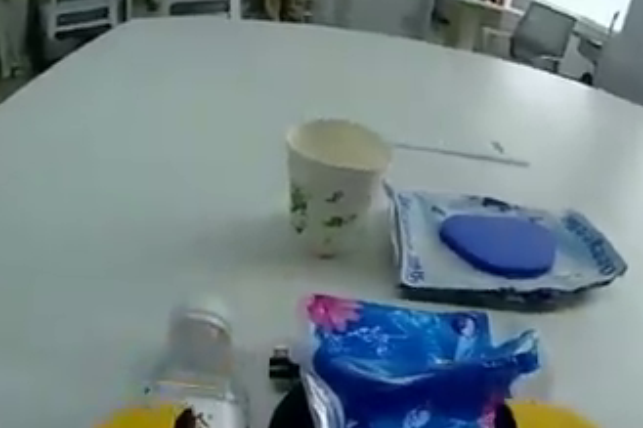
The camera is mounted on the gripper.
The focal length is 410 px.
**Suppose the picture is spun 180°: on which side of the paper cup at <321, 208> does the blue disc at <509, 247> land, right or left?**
Left.

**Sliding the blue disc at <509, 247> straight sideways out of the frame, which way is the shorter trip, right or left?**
Right.

